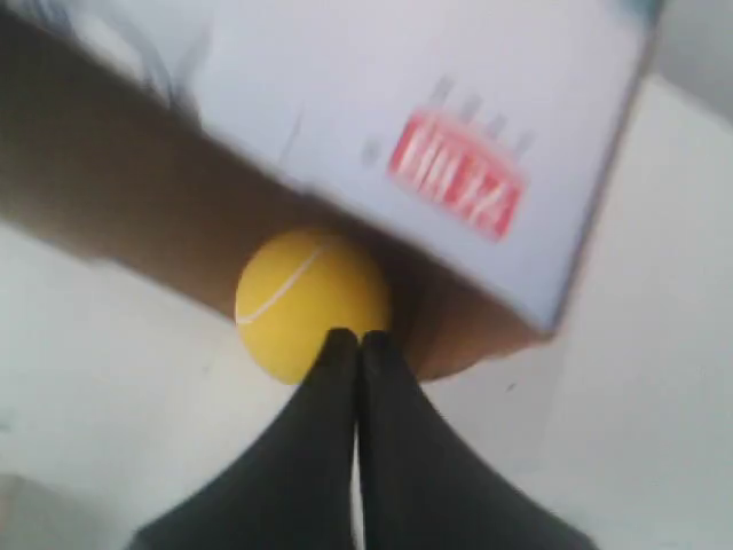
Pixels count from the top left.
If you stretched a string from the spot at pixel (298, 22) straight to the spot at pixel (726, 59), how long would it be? Approximately 343 mm
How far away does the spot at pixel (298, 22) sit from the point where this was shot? Approximately 136 mm
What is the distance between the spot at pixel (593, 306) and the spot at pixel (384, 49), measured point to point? Approximately 217 mm
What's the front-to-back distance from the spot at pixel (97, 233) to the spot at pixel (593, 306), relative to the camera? Approximately 57 mm
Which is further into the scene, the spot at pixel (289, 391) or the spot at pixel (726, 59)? The spot at pixel (726, 59)
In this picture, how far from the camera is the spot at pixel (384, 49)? Approximately 140 mm
